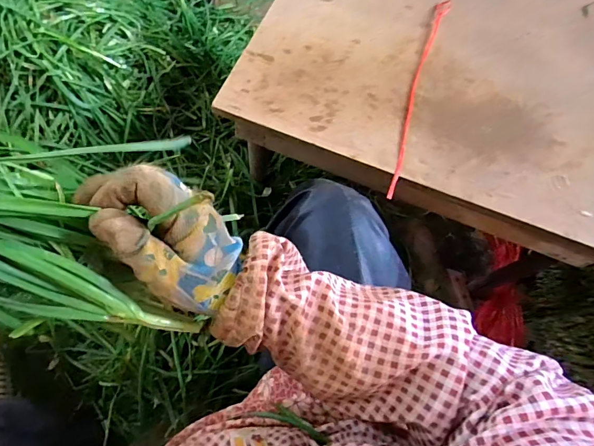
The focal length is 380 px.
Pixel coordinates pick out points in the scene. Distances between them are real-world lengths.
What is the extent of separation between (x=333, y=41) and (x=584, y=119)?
0.353 meters

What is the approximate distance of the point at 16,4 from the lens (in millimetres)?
570

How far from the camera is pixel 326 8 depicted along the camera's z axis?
1.923 feet

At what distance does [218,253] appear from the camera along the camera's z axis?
25.2 cm

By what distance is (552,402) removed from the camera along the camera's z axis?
0.233m

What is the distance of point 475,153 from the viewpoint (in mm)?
515

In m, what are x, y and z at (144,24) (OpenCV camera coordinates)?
(-0.311, -0.402, 0.744)

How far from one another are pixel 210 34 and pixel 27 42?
51.1cm

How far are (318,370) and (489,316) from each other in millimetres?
641

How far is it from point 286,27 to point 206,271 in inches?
18.09

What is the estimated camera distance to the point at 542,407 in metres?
0.232

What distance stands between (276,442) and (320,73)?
45.8 centimetres

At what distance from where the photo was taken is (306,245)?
42.7cm

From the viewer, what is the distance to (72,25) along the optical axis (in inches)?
23.71

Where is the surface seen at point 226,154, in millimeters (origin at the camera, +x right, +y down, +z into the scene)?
(-144, -141, 767)

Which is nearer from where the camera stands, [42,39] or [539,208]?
[539,208]

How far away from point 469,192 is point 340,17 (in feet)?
1.076

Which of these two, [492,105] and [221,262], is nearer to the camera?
[221,262]

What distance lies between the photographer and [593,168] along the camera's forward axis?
1.664 ft

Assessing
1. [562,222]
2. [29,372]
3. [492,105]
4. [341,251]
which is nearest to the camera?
[341,251]

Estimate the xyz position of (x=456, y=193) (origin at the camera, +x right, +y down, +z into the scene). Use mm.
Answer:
(198, -37, 495)

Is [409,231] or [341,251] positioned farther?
[409,231]

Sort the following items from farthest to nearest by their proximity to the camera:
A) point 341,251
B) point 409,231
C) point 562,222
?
point 409,231
point 562,222
point 341,251
